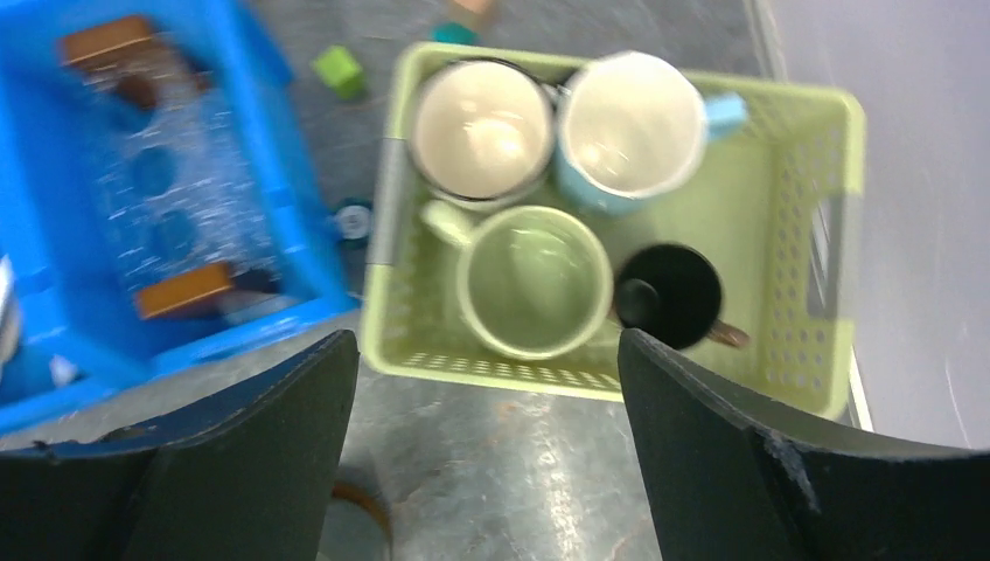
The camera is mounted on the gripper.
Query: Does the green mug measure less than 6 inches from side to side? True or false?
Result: true
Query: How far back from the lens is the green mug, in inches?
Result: 15.1
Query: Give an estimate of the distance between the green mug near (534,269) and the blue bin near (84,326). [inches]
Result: 11.2
